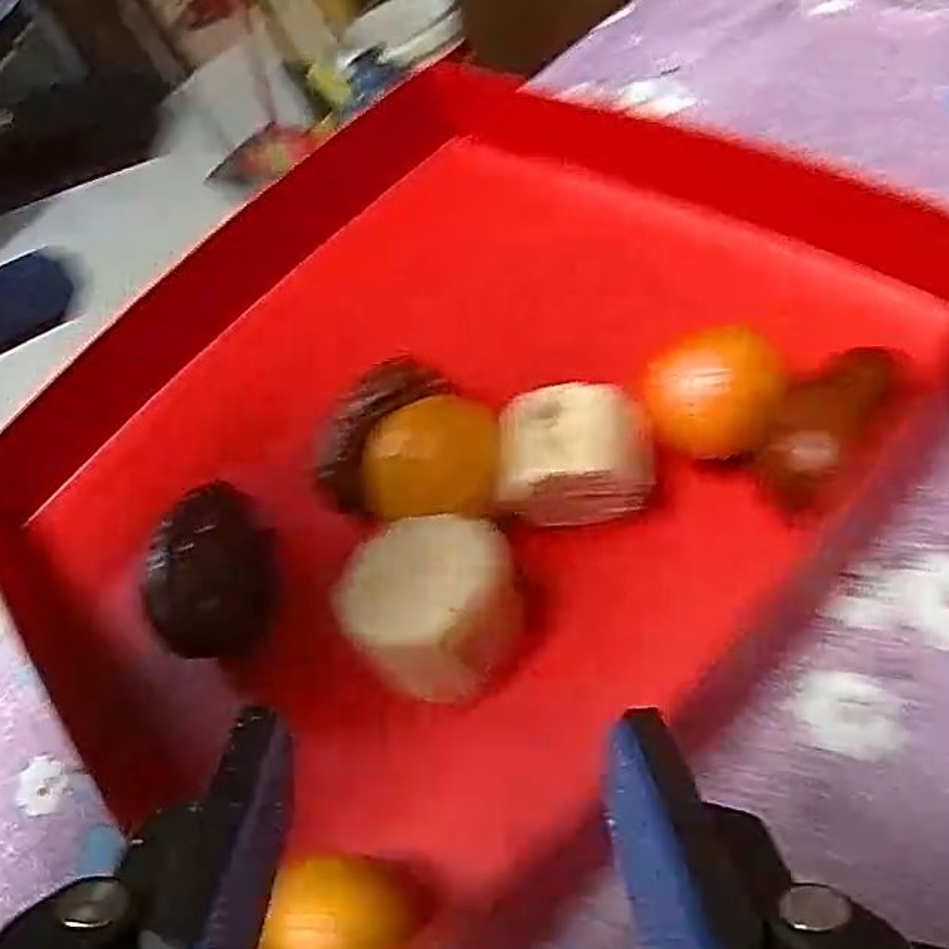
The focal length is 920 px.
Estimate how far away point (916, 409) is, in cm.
15.9
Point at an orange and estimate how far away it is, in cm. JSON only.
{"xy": [336, 933], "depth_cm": 14.6}
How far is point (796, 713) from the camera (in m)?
0.168
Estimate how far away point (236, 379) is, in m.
0.298
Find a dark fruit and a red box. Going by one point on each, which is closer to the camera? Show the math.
Dark fruit: at (203, 569), depth ≈ 22.0 cm
Red box: at (494, 232), depth ≈ 29.3 cm
Depths: 22.0 < 29.3
Answer: dark fruit
